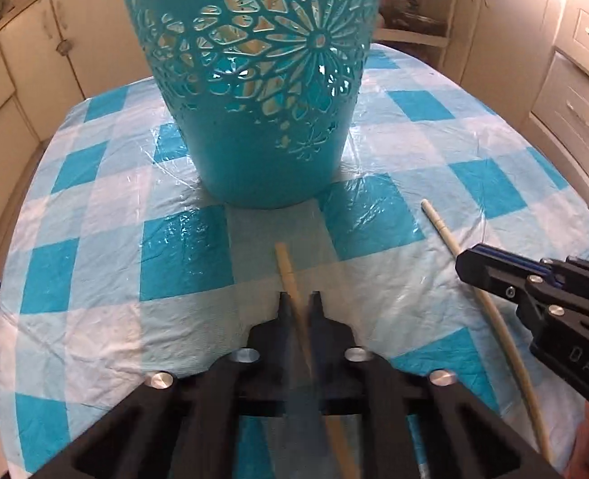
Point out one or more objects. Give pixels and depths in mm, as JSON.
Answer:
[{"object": "blue-and-white checked table", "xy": [85, 217], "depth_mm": 163}, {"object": "tan wooden stick", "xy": [286, 267], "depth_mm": 144}, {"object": "tall teal basket", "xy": [270, 118], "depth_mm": 109}, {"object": "paler stick", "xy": [441, 231], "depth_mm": 154}]

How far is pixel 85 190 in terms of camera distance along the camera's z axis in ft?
0.583

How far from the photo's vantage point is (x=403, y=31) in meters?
0.687

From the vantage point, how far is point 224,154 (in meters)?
0.128

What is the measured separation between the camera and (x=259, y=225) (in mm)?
159

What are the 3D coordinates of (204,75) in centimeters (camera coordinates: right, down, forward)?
(-3.4, -6.2, 8.9)

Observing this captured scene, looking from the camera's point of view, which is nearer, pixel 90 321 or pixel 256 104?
pixel 256 104

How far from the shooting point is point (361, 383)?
70 millimetres

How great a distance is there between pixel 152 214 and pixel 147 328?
76 mm

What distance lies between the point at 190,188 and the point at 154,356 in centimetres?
11.0

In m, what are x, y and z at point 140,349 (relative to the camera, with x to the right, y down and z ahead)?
(-0.078, 0.056, 0.117)

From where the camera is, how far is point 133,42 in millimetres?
724

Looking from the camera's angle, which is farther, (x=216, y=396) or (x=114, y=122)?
(x=114, y=122)

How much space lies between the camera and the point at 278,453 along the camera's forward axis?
0.303ft

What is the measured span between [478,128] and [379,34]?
0.754 m

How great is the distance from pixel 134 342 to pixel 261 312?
70mm

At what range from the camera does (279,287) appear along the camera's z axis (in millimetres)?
138

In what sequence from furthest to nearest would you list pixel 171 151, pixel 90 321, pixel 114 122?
1. pixel 114 122
2. pixel 171 151
3. pixel 90 321
